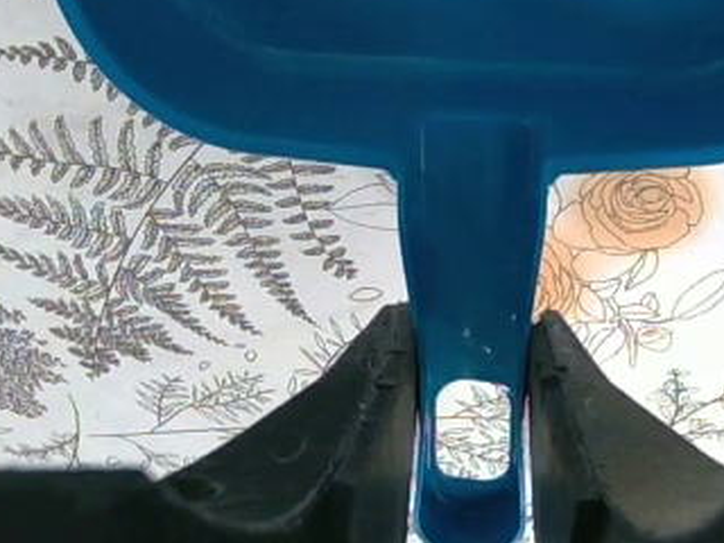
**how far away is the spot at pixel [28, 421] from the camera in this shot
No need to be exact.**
Approximately 31 centimetres.

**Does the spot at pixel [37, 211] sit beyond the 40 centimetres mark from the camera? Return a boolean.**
False

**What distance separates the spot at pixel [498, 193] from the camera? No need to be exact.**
Approximately 12 centimetres.

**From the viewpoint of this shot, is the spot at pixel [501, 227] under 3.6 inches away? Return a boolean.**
False

